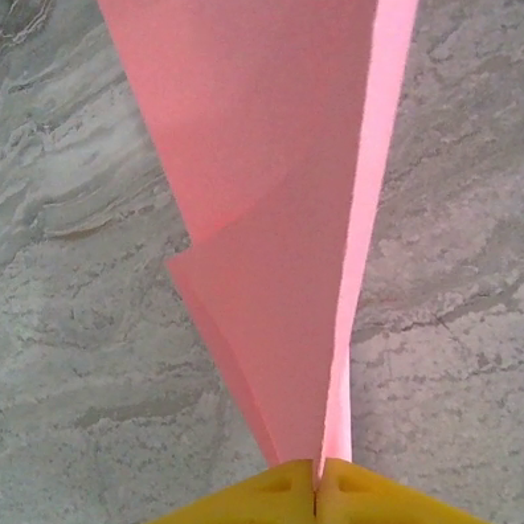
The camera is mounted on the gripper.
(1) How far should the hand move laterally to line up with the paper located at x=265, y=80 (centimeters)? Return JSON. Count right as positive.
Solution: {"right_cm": -1.3}
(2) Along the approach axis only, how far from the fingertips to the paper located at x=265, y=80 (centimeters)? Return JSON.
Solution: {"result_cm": 7.5}
